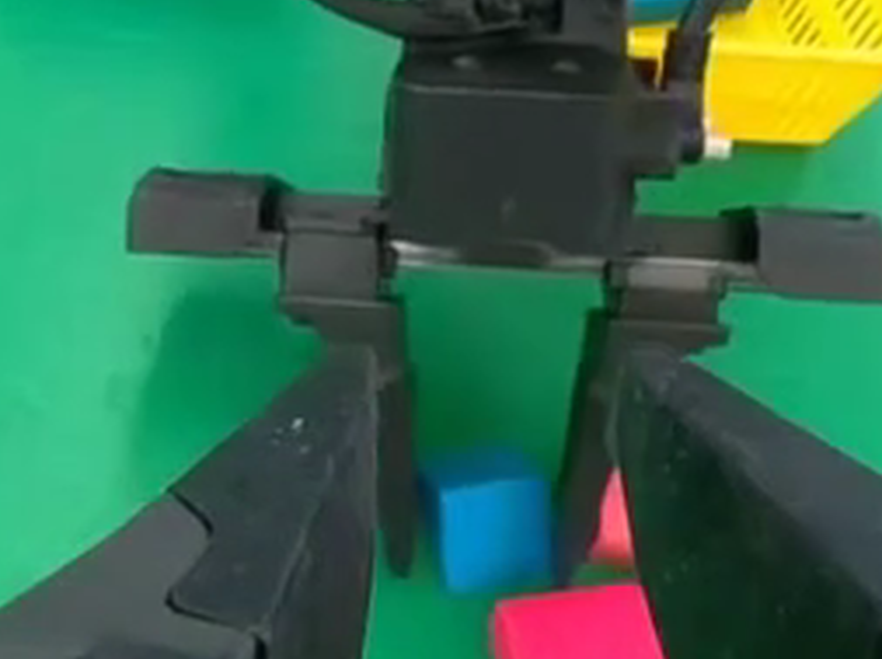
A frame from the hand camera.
- How far away from the viewer does the pink block at (573,639) sit?
- I'd say 0.277m.
- Test: the blue block at (489,503) width greater than 0.05m? (Y/N)
- N
- Please estimate how far the pink block at (573,639) lies from the blue block at (489,503).
- The distance is about 0.038m.
